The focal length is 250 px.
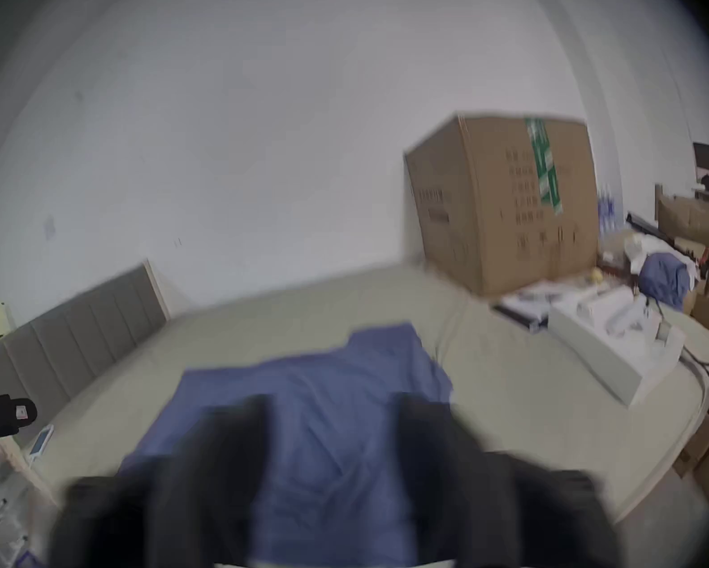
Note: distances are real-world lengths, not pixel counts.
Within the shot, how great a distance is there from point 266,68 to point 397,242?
111.4 cm

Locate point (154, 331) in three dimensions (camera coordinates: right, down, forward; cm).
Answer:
(-108.8, 25.9, 108.9)

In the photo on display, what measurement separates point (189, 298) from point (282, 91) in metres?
1.21

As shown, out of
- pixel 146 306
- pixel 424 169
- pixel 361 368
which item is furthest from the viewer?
pixel 146 306

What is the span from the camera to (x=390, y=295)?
88.8 cm

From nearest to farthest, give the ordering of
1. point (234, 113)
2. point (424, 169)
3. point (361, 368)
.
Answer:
point (361, 368), point (424, 169), point (234, 113)

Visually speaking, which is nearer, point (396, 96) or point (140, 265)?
point (396, 96)

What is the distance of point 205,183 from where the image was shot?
108.1cm

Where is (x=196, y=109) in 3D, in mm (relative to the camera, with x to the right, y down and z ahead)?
(-791, -927, 952)

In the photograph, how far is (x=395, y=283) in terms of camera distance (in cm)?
98.6

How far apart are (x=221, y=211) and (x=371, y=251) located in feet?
2.57

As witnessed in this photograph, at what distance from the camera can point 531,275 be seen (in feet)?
2.13

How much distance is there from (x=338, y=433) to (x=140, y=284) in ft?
4.50

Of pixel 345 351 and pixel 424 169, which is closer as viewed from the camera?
pixel 345 351

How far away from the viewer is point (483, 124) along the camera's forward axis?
52.9 cm

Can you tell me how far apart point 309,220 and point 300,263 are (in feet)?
0.70

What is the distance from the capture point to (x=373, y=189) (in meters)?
1.15

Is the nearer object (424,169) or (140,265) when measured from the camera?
(424,169)

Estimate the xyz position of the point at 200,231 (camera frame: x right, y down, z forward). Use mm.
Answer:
(-796, -282, 1149)

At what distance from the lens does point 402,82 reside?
993mm

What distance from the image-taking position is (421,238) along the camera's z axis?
48.47 inches

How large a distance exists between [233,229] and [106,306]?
0.75 meters

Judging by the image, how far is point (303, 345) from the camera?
679mm
